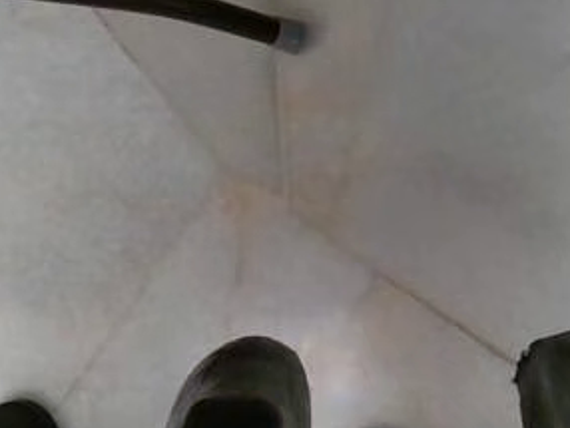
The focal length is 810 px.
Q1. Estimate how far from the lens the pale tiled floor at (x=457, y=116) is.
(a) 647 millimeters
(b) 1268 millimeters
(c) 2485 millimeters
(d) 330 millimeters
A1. (a) 647 millimeters

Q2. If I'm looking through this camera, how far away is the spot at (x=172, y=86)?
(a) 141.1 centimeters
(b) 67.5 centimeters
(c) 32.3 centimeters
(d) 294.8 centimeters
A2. (b) 67.5 centimeters

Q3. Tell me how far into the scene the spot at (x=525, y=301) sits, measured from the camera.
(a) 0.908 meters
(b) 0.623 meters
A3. (b) 0.623 meters

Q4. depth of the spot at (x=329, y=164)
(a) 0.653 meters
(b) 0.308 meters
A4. (a) 0.653 meters

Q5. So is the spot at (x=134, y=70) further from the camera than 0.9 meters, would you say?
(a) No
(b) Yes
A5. (a) No

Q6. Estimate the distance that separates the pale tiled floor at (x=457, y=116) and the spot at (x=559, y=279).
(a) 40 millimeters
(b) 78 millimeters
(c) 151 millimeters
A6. (c) 151 millimeters

